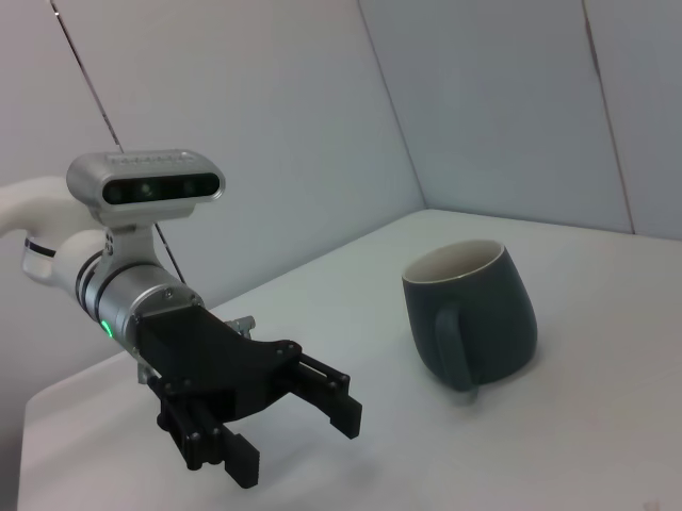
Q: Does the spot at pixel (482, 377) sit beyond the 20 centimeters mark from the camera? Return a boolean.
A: True
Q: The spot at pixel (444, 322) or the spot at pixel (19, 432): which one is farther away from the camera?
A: The spot at pixel (19, 432)
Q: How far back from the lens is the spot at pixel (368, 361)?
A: 57.0 centimeters
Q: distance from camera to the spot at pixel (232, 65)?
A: 83.3 centimeters
